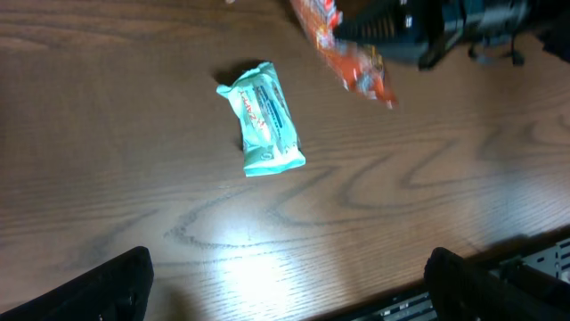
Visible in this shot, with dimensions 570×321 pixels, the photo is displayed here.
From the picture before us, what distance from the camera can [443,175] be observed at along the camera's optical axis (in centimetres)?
42.6

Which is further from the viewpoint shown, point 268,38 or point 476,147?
point 476,147

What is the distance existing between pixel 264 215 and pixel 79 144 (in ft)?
0.707

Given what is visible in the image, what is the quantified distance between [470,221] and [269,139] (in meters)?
0.356

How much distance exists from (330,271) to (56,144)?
35.5 centimetres

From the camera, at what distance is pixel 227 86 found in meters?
0.317

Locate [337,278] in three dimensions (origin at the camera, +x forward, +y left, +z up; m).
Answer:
(0.398, -0.070, -0.162)

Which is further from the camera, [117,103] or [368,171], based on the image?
[368,171]

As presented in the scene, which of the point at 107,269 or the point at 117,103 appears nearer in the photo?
the point at 107,269

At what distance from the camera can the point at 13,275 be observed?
0.297 meters

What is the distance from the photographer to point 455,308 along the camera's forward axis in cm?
8.2

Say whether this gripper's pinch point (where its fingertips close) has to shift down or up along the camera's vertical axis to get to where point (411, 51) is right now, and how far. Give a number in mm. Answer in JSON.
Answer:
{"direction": "up", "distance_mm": 129}

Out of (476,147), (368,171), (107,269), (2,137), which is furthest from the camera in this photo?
(476,147)

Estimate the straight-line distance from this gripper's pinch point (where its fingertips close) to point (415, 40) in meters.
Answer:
0.225

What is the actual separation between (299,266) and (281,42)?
0.927ft

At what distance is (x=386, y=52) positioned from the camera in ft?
0.851

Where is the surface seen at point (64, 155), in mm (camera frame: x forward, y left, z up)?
(297, 231, 6)

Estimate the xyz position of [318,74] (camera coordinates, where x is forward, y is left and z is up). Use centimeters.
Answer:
(35.9, -3.8, 10.8)

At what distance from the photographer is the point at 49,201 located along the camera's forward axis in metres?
0.298

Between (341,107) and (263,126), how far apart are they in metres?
0.120

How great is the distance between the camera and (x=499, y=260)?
1.509 feet

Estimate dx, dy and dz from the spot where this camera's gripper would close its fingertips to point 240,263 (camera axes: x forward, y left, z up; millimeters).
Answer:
(264, 57, -93)

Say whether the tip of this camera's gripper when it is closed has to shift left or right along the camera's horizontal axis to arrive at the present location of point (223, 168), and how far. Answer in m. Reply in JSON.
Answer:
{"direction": "left", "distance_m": 0.074}

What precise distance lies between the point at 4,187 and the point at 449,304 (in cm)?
38.8

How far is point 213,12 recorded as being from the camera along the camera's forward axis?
0.319m

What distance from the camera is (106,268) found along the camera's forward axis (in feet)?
0.255

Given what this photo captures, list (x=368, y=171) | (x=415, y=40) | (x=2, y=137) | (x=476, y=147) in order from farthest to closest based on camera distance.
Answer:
(x=476, y=147) > (x=368, y=171) > (x=2, y=137) > (x=415, y=40)
